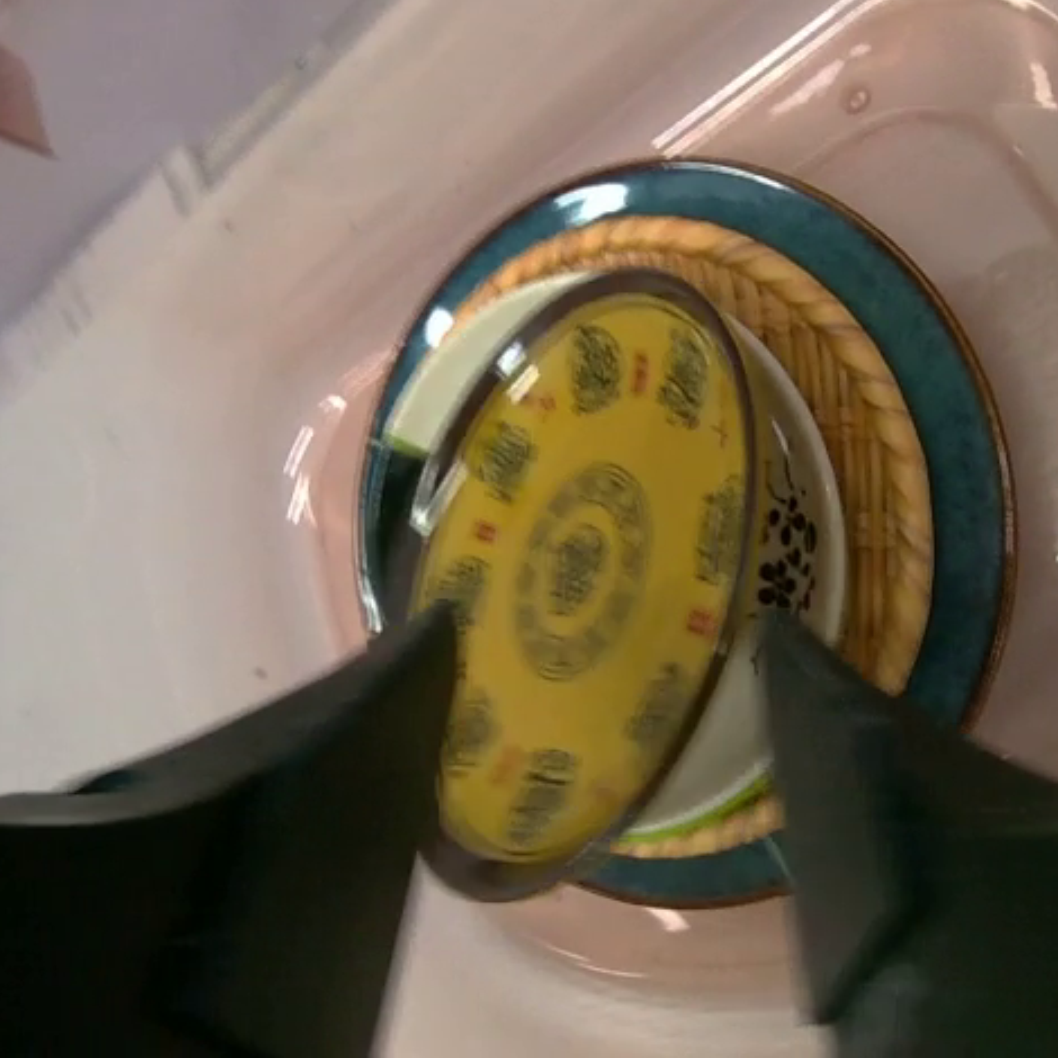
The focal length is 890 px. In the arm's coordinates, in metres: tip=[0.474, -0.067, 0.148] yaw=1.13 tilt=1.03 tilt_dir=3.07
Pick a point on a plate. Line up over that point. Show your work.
Plate: pixel (793, 219)
Where the gripper would land: (686, 621)
Offset right in the image ≈ 0.000 m
Offset up in the image ≈ 0.100 m
Image right, in the arm's axes = (cos(yaw), sin(yaw)) = (cos(1.13), sin(1.13)) = (0.427, 0.904)
Image up, in the arm's axes = (-sin(yaw), cos(yaw)) = (-0.904, 0.427)
Move = offset right × image right + offset up × image up = 0.000 × (0.427, 0.904) + 0.100 × (-0.904, 0.427) = (-0.090, 0.043) m
New position = tip + move = (0.474, -0.067) + (-0.090, 0.043) = (0.384, -0.024) m
Distance to move = √((-0.090)² + 0.043²) = 0.100 m
Lined up before moving (within 0.02 m)? 0.100 ≥ 0.02, so no
